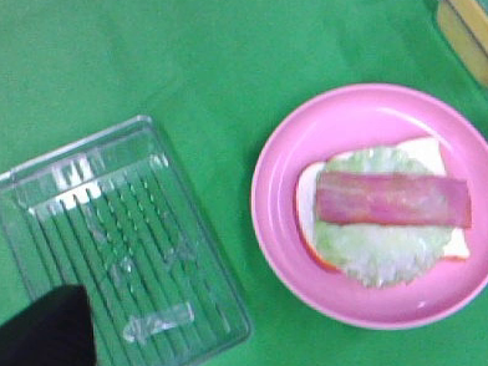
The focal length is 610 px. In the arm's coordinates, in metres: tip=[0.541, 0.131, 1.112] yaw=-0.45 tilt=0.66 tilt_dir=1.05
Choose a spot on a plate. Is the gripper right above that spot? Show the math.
Plate: pixel (355, 116)
Spot straight below the gripper: (255, 342)
Gap right in the picture ≈ 0.081 m
Gap up in the picture ≈ 0.191 m
Picture right, in the arm's axes = (cos(yaw), sin(yaw)) = (cos(-0.45), sin(-0.45)) = (0.900, -0.435)
Picture up, in the arm's axes = (-sin(yaw), cos(yaw)) = (0.435, 0.900)
Move = gap right * picture right + gap up * picture up = 0.081 * (0.900, -0.435) + 0.191 * (0.435, 0.900) = (0.156, 0.137) m
New position = tip + move = (0.541, 0.131) + (0.156, 0.137) = (0.697, 0.268) m
Distance to move = sqrt(0.156^2 + 0.137^2) = 0.208 m
Lined up (within 0.02 m)? 0.208 >= 0.02, so no
